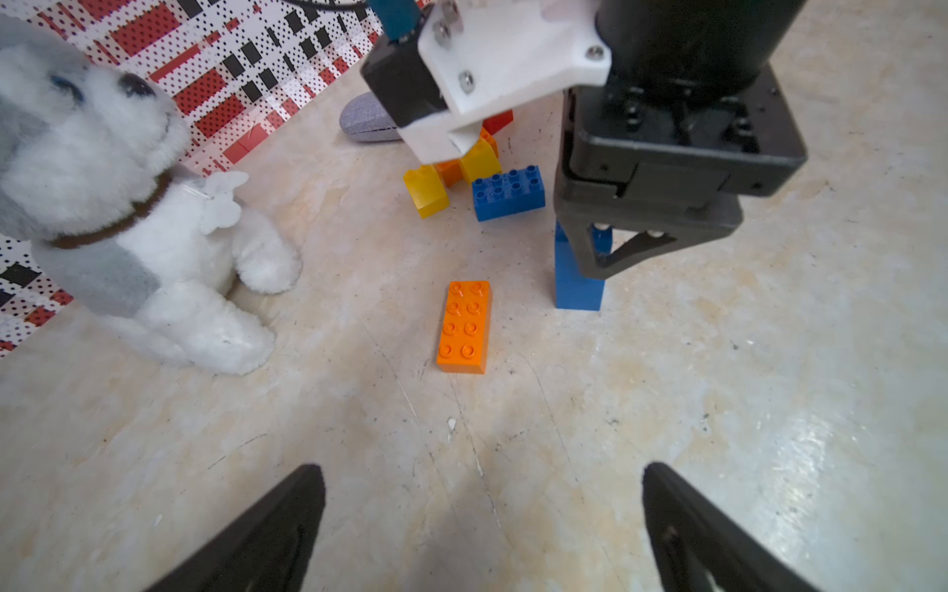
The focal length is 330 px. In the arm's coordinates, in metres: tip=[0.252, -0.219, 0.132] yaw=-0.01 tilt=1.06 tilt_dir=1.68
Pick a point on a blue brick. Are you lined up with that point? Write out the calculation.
Blue brick: pixel (508, 194)
Spot straight below the gripper: (524, 501)
Gap right in the image ≈ 0.006 m, after correcting for the viewing angle (in raw pixels, the point is left of the landing spot)
Gap up in the image ≈ 0.219 m
Image right, in the arm's axes = (cos(yaw), sin(yaw)) = (cos(-0.01), sin(-0.01)) = (1.000, -0.010)
Image up, in the arm's axes = (-sin(yaw), cos(yaw)) = (0.010, 1.000)
Move = gap right × image right + gap up × image up = 0.006 × (1.000, -0.010) + 0.219 × (0.010, 1.000) = (0.008, 0.219) m
Target = tip + move = (0.252, -0.219) + (0.008, 0.219) = (0.260, 0.000) m
Length of the move = √(0.008² + 0.219²) = 0.219 m
Lined up (within 0.02 m)? 0.219 ≥ 0.02, so no
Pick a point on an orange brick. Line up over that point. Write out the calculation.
Orange brick: pixel (465, 329)
Spot straight below the gripper: (524, 501)
Gap right in the image ≈ -0.032 m
Gap up in the image ≈ 0.099 m
Image right, in the arm's axes = (cos(yaw), sin(yaw)) = (cos(-0.01), sin(-0.01)) = (1.000, -0.010)
Image up, in the arm's axes = (-sin(yaw), cos(yaw)) = (0.010, 1.000)
Move = gap right × image right + gap up × image up = -0.032 × (1.000, -0.010) + 0.099 × (0.010, 1.000) = (-0.031, 0.099) m
Target = tip + move = (0.252, -0.219) + (-0.031, 0.099) = (0.221, -0.120) m
Length of the move = √((-0.031)² + 0.099²) = 0.104 m
Lined up before moving (within 0.02 m)? 0.104 ≥ 0.02, so no
